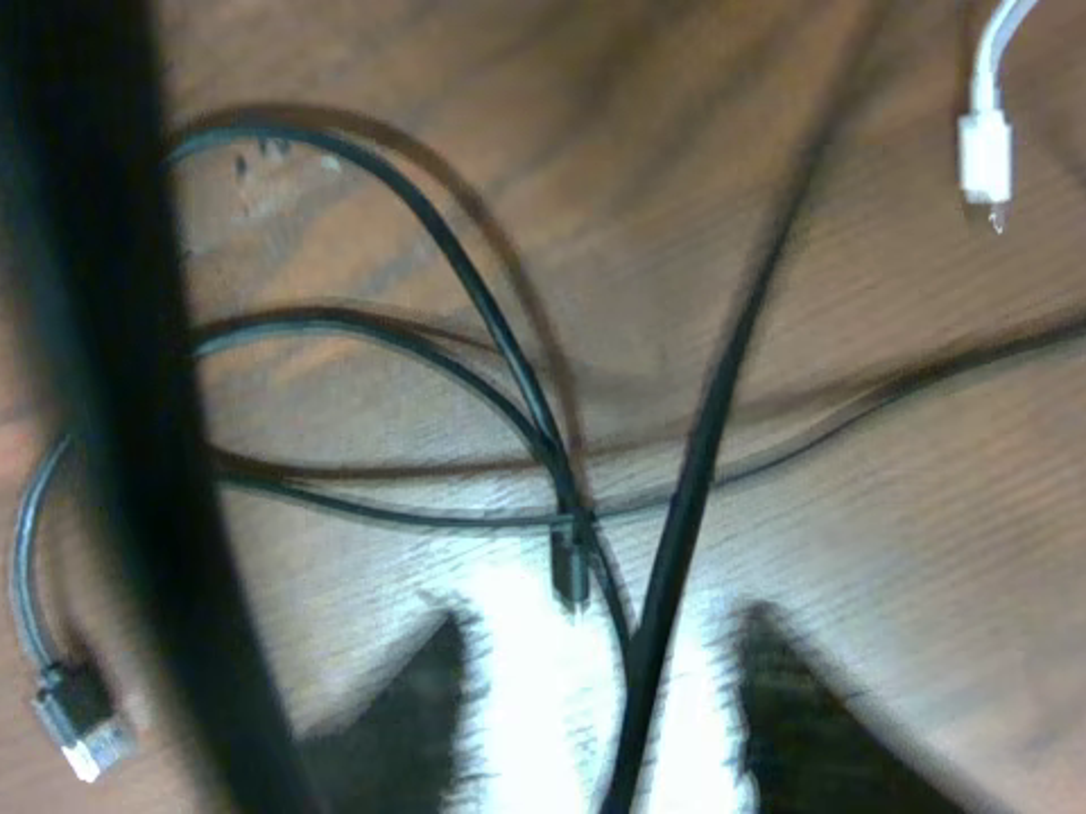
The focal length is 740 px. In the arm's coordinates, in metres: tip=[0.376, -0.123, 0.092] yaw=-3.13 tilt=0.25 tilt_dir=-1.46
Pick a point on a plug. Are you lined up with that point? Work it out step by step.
Plug: pixel (73, 702)
Going straight down, the gripper lands at: (597, 466)
Gap right in the image ~ -0.158 m
Gap up in the image ~ -0.077 m
Image right, in the arm's axes = (cos(yaw), sin(yaw)) = (cos(-3.13), sin(-3.13)) = (-1.000, -0.012)
Image up, in the arm's axes = (-sin(yaw), cos(yaw)) = (0.012, -1.000)
Move = gap right * image right + gap up * image up = -0.158 * (-1.000, -0.012) + (-0.077) * (0.012, -1.000) = (0.157, 0.079) m
Goal = tip + move = (0.376, -0.123) + (0.157, 0.079) = (0.533, -0.044) m
Length of the move = sqrt(0.157**2 + 0.079**2) = 0.176 m
Lined up (within 0.02 m)? 0.176 >= 0.02, so no
